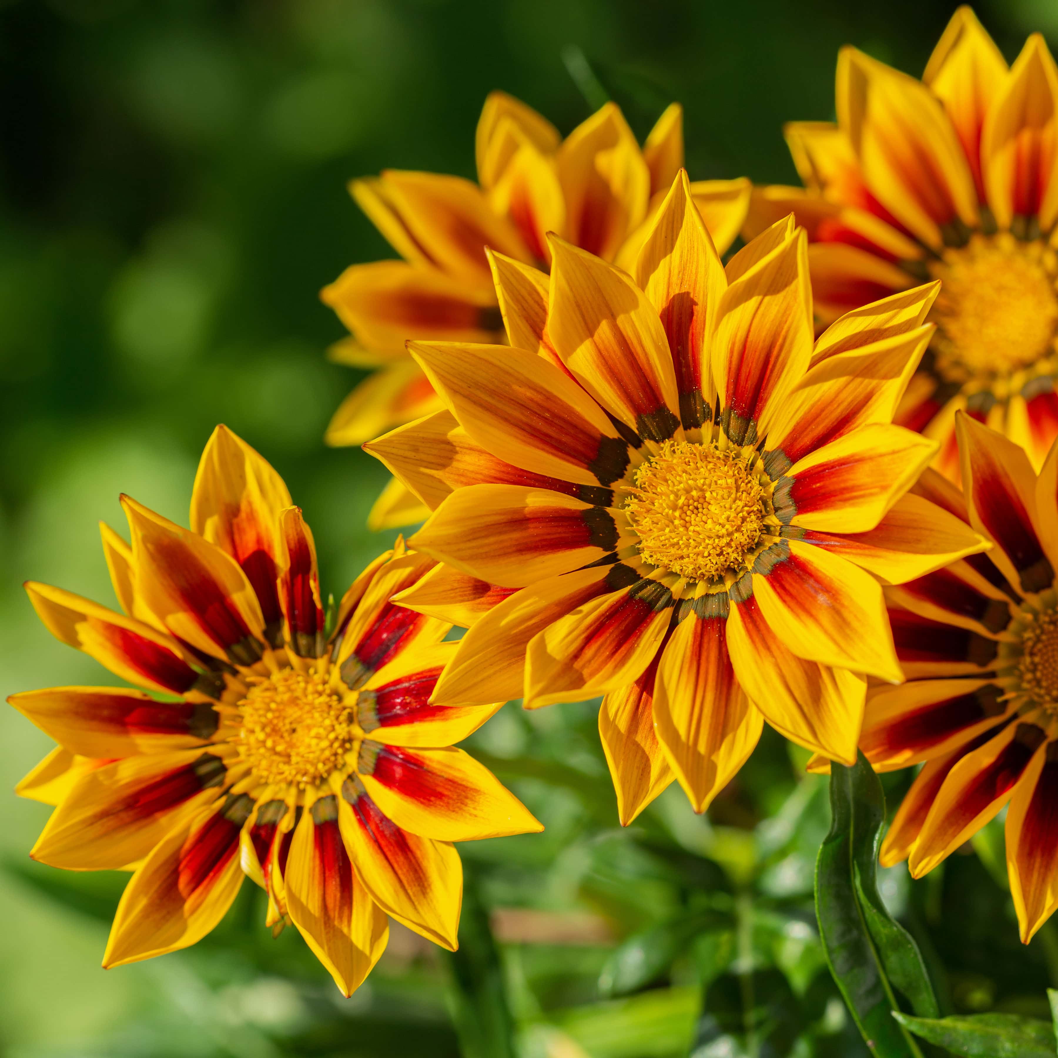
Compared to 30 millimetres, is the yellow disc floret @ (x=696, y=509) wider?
no
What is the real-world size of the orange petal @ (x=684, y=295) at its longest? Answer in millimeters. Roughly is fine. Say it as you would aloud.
thirty-two millimetres
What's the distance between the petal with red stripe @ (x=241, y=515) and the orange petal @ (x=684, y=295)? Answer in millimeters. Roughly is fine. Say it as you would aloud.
sixty-five millimetres
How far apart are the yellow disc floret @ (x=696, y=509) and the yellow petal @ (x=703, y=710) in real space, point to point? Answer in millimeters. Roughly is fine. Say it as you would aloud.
thirty millimetres
